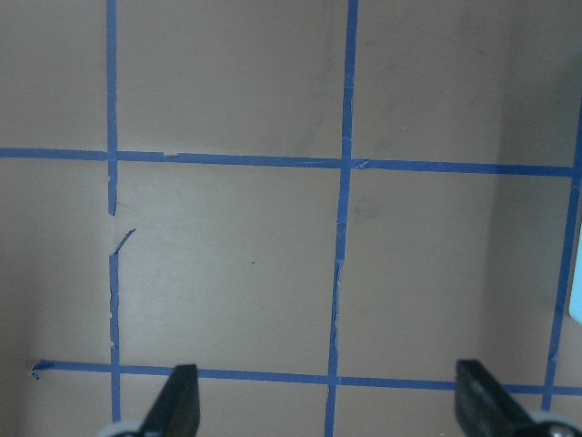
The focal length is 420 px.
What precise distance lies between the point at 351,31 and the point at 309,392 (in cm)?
39.1

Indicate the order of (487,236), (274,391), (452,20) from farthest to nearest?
1. (274,391)
2. (487,236)
3. (452,20)

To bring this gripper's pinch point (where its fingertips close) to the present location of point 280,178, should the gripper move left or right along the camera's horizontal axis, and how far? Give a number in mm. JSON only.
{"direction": "left", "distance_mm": 25}

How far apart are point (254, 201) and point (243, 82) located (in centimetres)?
12.3

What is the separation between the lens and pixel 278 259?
1.506ft

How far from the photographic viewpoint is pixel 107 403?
0.491m

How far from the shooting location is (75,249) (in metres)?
0.465

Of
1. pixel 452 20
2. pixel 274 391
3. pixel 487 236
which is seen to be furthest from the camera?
pixel 274 391

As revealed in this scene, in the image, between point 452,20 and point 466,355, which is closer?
point 452,20

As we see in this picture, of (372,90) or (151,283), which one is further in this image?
(151,283)

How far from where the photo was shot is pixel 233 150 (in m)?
0.443

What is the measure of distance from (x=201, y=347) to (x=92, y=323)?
0.126 meters

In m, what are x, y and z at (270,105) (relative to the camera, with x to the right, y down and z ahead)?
(-0.023, -0.117, 0.435)

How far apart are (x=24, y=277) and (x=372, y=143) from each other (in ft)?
1.347

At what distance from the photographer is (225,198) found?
0.451 metres

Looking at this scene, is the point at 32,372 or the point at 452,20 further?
the point at 32,372

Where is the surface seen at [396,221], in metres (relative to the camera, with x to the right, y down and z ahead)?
(0.110, 0.003, 0.449)

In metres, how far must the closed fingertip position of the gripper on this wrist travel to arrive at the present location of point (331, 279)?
0.302

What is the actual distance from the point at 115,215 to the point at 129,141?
0.081 m

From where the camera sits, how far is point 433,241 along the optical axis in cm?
45.0

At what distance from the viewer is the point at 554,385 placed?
1.542 feet

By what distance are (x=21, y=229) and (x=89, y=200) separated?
0.281ft

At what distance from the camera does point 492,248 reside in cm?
44.9

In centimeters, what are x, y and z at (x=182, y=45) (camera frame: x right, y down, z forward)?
(-11.2, -17.5, 42.9)

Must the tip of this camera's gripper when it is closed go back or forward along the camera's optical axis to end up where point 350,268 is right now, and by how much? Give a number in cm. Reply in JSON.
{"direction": "forward", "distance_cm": 29.8}

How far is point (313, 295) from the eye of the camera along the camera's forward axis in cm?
46.4

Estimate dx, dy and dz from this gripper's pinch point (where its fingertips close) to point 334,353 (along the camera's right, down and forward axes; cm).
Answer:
(3.4, 9.3, 31.3)
